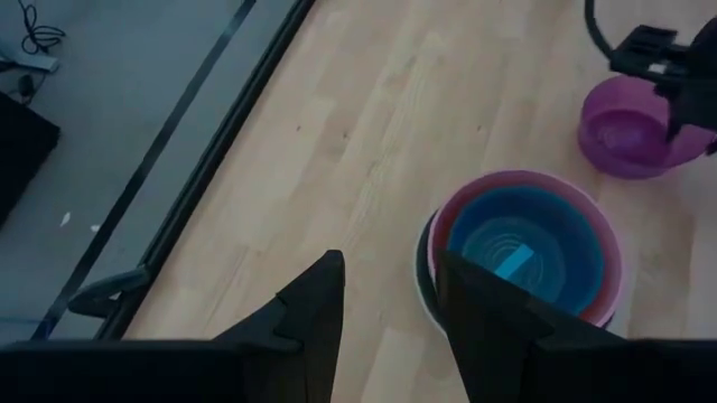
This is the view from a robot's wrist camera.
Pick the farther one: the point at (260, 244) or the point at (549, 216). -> the point at (260, 244)
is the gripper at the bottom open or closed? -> it's open, with a gap between its two fingers.
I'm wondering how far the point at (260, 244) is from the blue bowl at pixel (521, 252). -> 30.0 centimeters
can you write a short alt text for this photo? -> a robot gripper reaches over a wooden table toward a stack of colorful bowls.
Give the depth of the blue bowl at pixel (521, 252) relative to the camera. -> 34.0 centimeters
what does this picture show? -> a view from a gripper over a light wooden table with a blue bowl nested in a pink one, a purple bowl near another dark device at the upper right, and a grey floor off to the left.
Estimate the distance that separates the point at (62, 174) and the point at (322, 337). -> 207.1 centimeters
